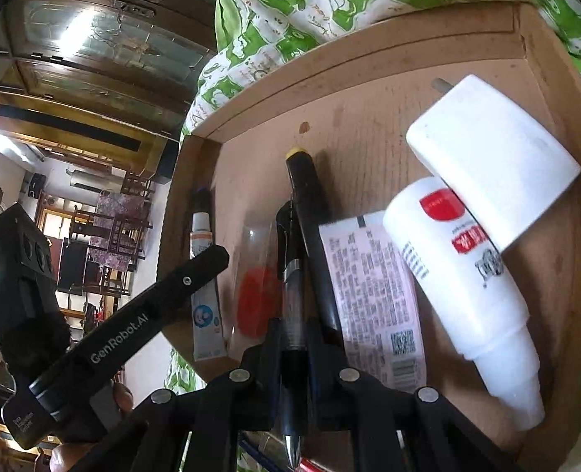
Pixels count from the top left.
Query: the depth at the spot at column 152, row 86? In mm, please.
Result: 1429 millimeters
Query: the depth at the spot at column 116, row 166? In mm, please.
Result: 2322 millimeters
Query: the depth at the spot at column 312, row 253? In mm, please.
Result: 119 millimeters
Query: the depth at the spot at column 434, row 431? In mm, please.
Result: 42 millimeters
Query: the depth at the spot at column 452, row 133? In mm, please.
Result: 71 millimeters
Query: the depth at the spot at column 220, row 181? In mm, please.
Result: 245 millimeters
